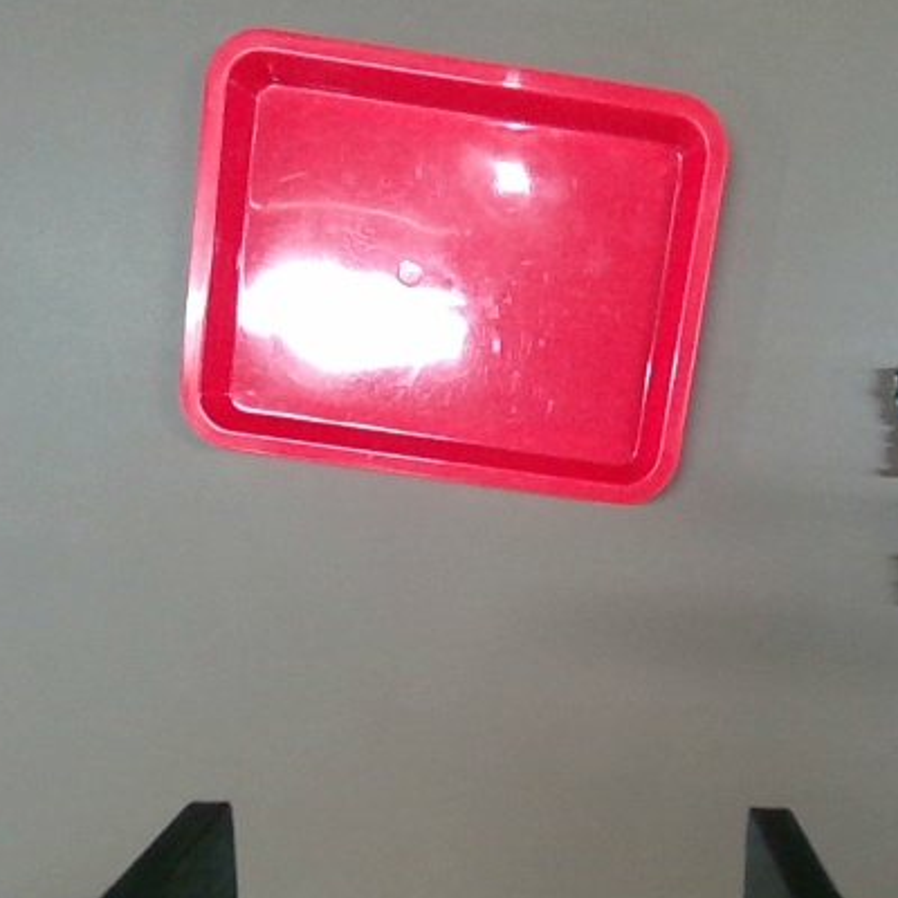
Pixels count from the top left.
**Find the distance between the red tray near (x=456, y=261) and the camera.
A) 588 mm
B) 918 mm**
A

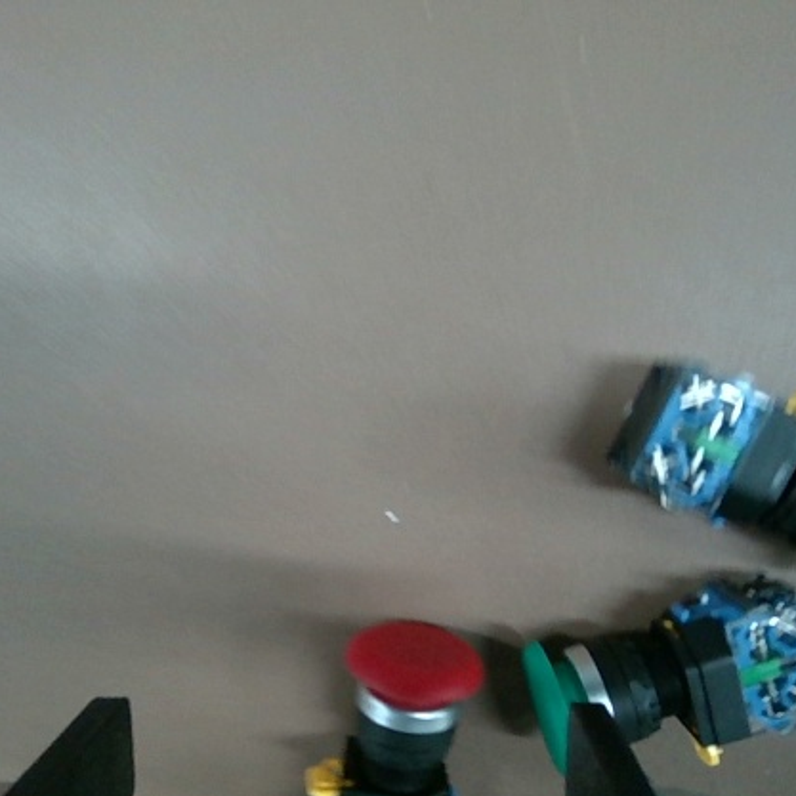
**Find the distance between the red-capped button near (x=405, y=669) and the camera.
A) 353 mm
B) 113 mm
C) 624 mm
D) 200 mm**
D

